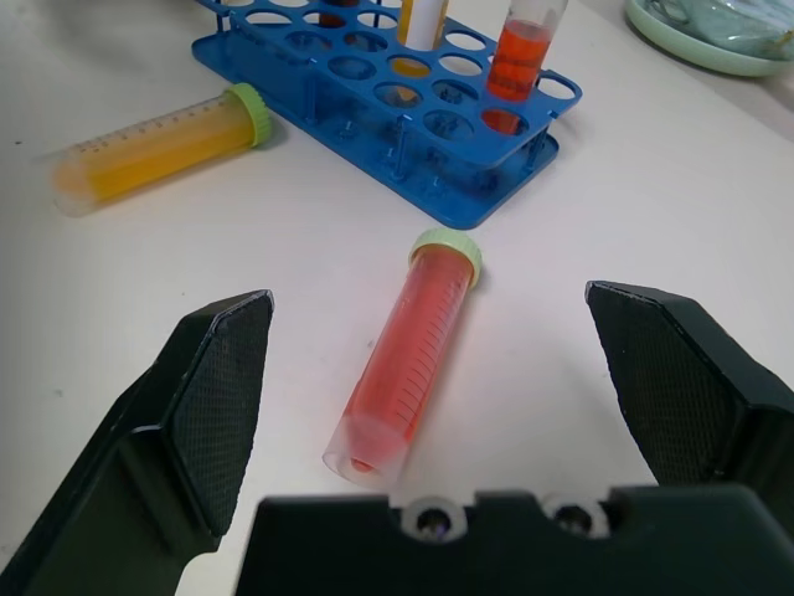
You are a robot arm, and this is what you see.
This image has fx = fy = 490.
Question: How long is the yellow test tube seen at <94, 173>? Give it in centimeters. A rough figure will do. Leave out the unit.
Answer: 11

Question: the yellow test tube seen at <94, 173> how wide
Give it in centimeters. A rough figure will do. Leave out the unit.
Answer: 3

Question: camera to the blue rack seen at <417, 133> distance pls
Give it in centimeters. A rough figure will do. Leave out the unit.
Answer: 26

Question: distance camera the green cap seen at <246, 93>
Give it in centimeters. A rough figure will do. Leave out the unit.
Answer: 27

